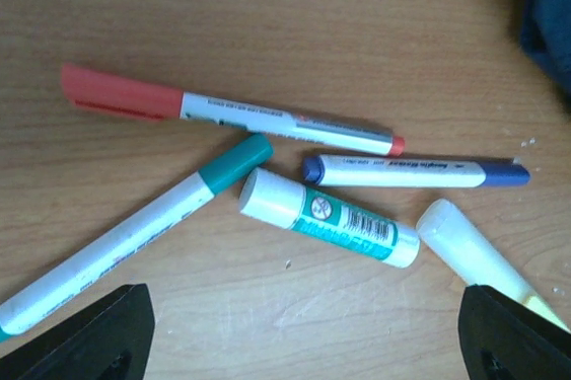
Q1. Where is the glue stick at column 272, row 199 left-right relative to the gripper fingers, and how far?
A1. 0.5 in to the left

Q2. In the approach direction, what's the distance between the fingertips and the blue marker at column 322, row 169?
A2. 3.2 in

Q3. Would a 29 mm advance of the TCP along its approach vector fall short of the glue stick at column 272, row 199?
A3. Yes

